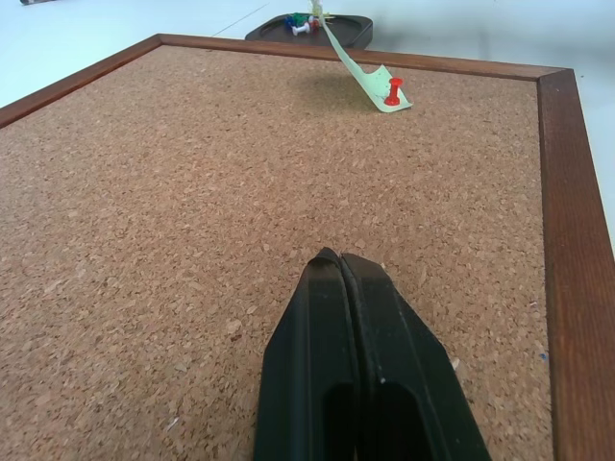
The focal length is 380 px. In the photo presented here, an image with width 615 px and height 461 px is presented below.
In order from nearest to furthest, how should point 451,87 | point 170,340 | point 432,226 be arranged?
point 170,340 < point 432,226 < point 451,87

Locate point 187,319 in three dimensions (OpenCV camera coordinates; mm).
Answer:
(-34, 24, 107)

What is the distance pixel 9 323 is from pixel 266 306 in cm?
7.5

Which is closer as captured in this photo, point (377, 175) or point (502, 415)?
point (502, 415)

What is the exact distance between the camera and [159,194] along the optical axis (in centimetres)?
14.9

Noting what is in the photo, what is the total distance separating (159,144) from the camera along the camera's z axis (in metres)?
0.178

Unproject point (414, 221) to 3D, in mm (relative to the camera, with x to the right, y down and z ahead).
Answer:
(37, -5, 131)

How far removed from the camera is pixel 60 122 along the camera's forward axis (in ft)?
0.658

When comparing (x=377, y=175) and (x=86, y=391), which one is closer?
(x=86, y=391)

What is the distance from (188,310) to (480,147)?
0.136 m

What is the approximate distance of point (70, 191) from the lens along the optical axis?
0.154 metres

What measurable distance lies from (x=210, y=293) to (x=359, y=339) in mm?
60

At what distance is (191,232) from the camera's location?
0.434 feet

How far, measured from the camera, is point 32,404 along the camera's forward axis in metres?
0.091

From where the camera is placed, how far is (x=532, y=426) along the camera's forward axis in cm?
8.3

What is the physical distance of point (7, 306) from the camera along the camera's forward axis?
11.3 cm

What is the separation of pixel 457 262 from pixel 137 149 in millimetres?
147
